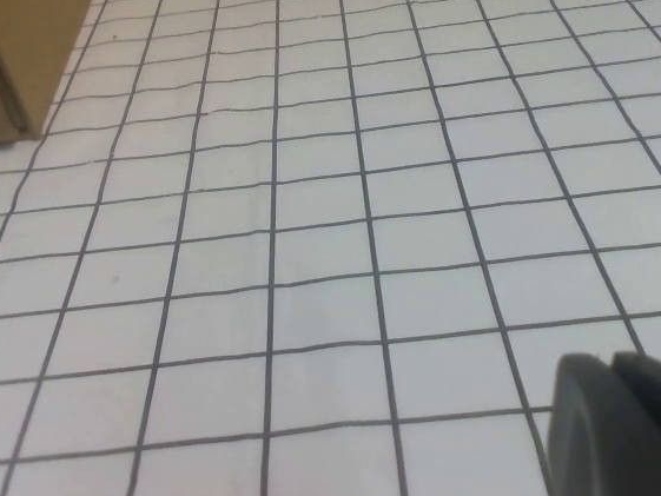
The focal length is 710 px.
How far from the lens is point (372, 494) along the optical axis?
9.53 inches

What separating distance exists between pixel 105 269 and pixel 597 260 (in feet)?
0.749

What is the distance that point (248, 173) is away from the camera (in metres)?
0.392

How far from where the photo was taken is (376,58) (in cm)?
47.2

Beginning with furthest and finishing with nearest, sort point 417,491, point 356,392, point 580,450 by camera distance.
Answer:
point 356,392 > point 417,491 > point 580,450

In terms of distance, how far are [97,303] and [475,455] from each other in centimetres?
18.4

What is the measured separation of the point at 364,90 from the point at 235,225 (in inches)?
5.48

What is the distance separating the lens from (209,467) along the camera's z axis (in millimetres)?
257

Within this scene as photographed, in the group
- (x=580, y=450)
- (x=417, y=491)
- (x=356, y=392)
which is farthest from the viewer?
(x=356, y=392)

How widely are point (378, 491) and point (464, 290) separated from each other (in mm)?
101

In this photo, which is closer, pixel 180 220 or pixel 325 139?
pixel 180 220

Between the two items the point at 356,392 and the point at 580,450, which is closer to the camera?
the point at 580,450

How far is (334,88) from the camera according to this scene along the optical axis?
1.476ft

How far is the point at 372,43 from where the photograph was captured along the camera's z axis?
1.604 ft

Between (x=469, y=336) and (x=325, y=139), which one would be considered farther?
(x=325, y=139)

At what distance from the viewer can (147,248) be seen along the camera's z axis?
354mm

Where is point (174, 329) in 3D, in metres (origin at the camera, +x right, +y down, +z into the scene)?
(-0.068, 0.036, 0.311)

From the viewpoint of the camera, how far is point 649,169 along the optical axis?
0.355 meters

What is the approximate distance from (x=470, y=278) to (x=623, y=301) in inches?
2.45

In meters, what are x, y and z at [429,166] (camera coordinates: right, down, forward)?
(0.052, -0.043, 0.378)

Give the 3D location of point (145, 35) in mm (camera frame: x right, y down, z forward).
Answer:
(-138, -158, 540)

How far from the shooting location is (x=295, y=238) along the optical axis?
1.137 ft

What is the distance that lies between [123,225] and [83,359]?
0.089 metres
